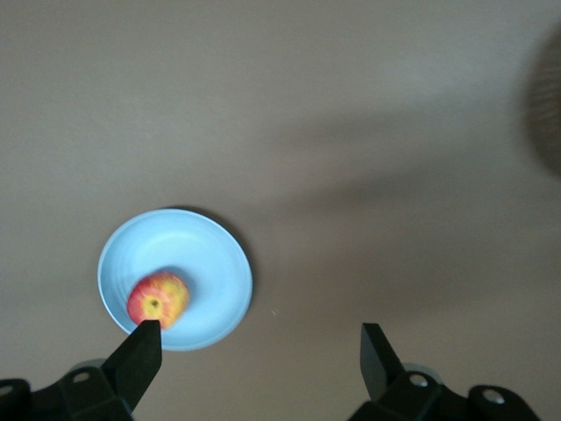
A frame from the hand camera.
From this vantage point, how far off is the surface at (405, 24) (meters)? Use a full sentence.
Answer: The estimated depth of the surface at (405, 24) from the camera is 0.413 m.
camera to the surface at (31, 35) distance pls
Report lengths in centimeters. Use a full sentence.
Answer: Relative to the camera, the surface at (31, 35) sits at a depth of 39.0 cm.
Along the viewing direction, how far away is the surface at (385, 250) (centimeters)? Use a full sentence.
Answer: The surface at (385, 250) has a depth from the camera of 47.8 cm.
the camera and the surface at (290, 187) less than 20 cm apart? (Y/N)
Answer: N.
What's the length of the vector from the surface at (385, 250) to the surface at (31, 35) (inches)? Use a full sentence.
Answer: The direct distance between the surface at (385, 250) and the surface at (31, 35) works out to 20.2 in.
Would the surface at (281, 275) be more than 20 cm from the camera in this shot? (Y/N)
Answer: Y.
